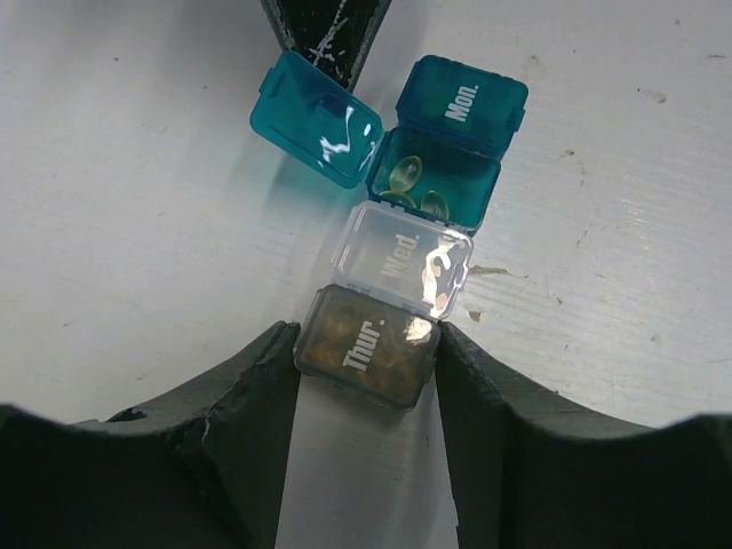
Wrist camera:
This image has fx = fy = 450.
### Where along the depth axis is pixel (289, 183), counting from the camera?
0.168 m or so.

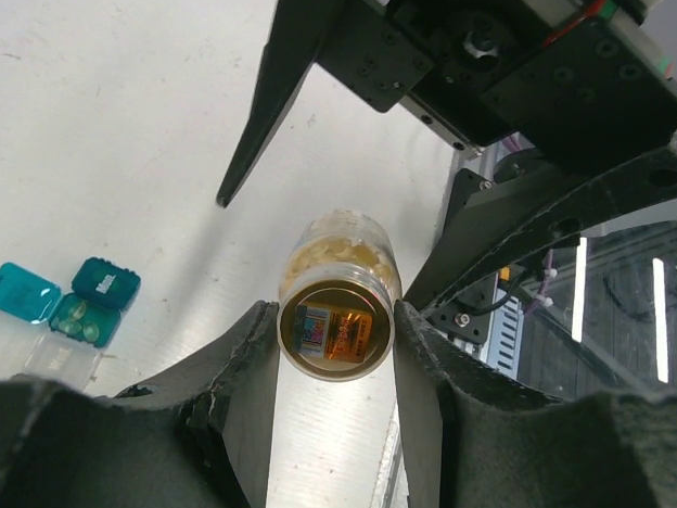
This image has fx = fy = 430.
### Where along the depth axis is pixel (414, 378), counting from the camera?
0.107 m or so.

